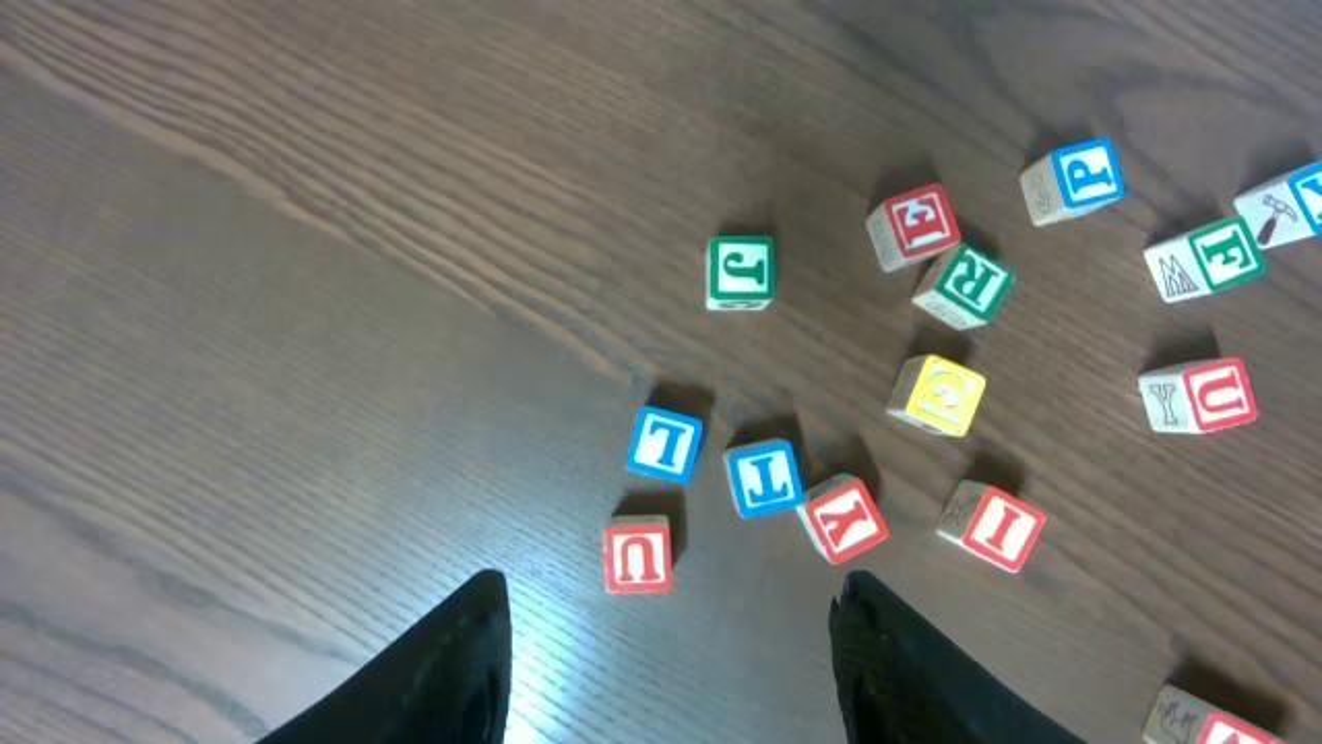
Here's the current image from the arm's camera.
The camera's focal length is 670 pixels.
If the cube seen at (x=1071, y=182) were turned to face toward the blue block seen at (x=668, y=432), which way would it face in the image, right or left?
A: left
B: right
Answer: A
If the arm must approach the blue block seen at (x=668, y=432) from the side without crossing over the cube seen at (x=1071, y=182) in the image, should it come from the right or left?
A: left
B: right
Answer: A
